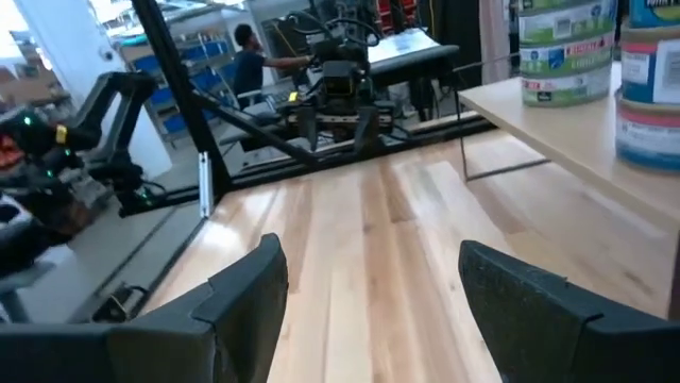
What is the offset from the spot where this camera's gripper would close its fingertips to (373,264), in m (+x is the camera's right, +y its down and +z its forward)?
(0.025, 0.071, 0.335)

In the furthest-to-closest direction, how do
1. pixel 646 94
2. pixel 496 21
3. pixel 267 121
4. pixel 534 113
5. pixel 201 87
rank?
pixel 496 21
pixel 267 121
pixel 201 87
pixel 534 113
pixel 646 94

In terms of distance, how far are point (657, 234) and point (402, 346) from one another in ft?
0.99

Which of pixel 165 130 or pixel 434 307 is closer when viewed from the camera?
pixel 434 307

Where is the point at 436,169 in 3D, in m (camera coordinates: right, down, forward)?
(0.170, -0.047, 0.650)

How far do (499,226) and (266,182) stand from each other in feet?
1.77

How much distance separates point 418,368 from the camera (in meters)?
0.30

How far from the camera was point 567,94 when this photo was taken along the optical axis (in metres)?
0.35

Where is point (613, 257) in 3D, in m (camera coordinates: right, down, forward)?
(0.277, 0.065, 0.352)

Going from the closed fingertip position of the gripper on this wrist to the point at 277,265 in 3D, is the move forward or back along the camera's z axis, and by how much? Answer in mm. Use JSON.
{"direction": "back", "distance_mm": 19}

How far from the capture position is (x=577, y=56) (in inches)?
13.04

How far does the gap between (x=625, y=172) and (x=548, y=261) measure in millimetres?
175

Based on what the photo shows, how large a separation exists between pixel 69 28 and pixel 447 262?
3.85 m

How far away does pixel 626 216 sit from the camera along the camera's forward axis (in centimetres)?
40.4

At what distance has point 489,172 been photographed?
0.58 meters

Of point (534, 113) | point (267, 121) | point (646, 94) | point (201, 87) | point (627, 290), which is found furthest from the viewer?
point (267, 121)

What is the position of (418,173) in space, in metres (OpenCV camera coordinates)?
(0.137, -0.040, 0.656)

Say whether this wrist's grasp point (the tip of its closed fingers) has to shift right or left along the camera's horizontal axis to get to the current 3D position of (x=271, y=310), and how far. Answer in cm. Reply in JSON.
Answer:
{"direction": "left", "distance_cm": 2.9}

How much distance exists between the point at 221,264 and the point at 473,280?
0.51m

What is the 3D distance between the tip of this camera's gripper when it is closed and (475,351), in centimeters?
24.7

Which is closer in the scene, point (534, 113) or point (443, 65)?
point (534, 113)

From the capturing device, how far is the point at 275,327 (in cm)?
9.1

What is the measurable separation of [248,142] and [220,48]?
11.016 feet

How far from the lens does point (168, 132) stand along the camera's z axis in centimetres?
361.9

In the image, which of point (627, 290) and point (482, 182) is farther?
point (482, 182)

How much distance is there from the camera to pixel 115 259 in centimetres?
65.1

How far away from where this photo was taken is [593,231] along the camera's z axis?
1.293 feet
